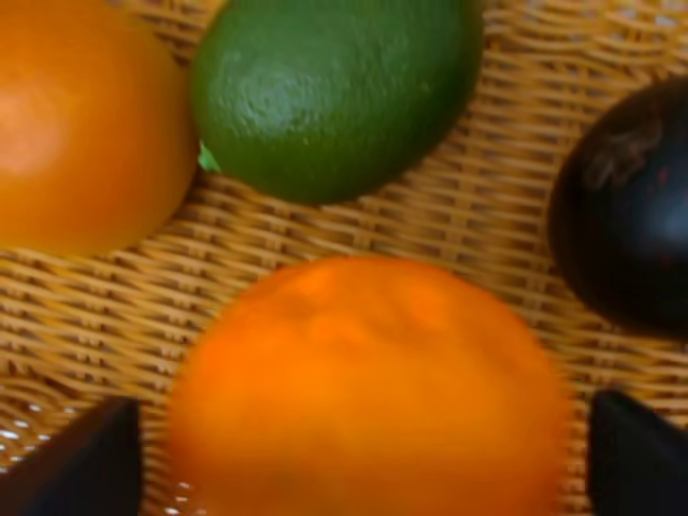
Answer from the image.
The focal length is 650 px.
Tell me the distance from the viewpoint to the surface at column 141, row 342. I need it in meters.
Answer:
0.212
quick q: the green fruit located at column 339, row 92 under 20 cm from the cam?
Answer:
yep
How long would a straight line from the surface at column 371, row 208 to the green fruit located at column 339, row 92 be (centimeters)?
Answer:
5.8
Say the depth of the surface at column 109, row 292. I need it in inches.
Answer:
8.4
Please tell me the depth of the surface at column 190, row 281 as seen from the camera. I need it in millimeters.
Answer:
211
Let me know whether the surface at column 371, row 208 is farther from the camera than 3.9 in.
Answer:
yep
